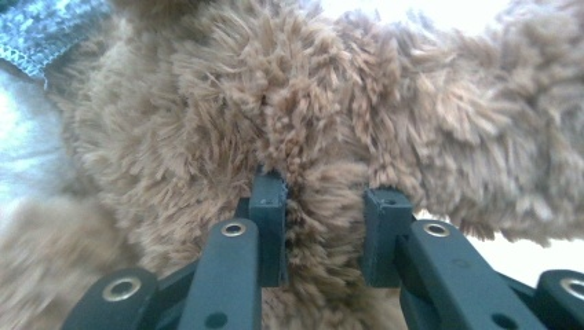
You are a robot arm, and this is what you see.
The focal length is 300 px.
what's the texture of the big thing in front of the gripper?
it's fluffy, with shaggy tufts all over.

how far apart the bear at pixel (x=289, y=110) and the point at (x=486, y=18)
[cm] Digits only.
5.9

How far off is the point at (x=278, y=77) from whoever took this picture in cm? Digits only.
8.6

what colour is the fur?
the fur is a light brown.

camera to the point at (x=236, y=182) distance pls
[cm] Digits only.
10.2

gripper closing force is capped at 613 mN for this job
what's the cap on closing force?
613 mN

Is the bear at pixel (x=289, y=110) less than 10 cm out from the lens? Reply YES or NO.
YES

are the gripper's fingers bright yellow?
no, they're dark grey

